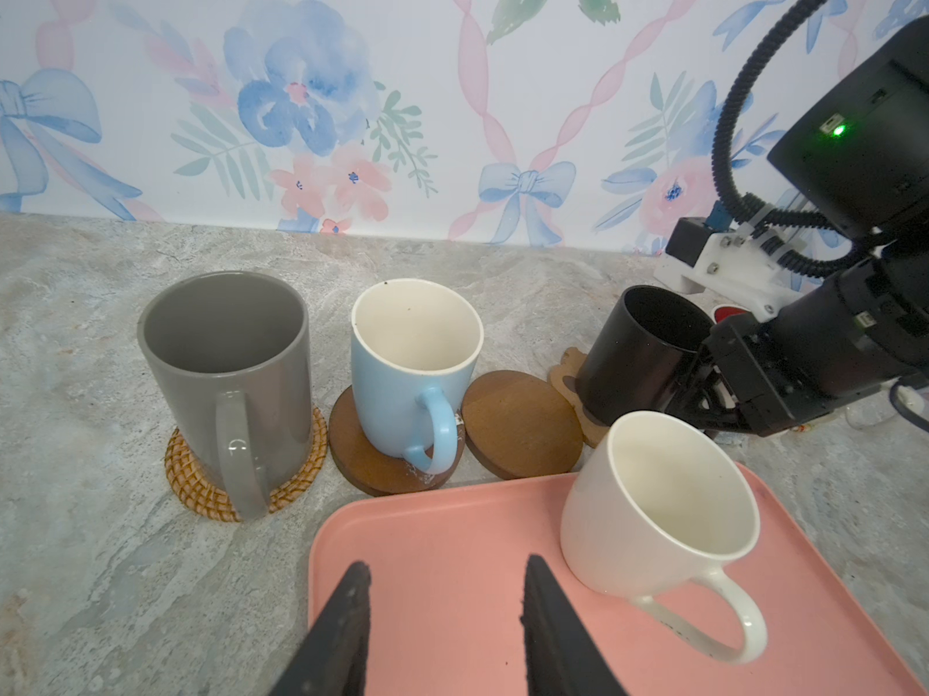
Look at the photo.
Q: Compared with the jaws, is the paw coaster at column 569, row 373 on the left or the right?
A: right
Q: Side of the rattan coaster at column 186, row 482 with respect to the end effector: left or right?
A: left
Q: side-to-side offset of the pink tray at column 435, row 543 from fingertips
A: left 1 mm
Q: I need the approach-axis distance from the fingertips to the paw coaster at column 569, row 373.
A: 291 mm
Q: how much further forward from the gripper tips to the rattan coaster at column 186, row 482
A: 139 mm
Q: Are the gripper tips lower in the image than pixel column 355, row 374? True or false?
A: true
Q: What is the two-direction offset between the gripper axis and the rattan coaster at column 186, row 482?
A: left 166 mm, down 99 mm
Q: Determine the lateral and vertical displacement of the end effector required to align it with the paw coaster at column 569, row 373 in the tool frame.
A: right 138 mm, down 108 mm
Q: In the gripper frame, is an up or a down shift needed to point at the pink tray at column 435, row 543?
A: down
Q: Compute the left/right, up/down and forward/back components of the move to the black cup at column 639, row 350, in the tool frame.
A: right 163 mm, down 48 mm, forward 219 mm
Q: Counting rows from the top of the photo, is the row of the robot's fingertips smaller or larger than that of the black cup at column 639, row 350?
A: larger
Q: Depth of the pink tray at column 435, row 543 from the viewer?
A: 267 mm
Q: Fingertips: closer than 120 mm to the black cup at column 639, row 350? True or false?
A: false
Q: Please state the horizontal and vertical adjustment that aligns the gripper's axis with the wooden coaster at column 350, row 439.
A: left 65 mm, down 100 mm
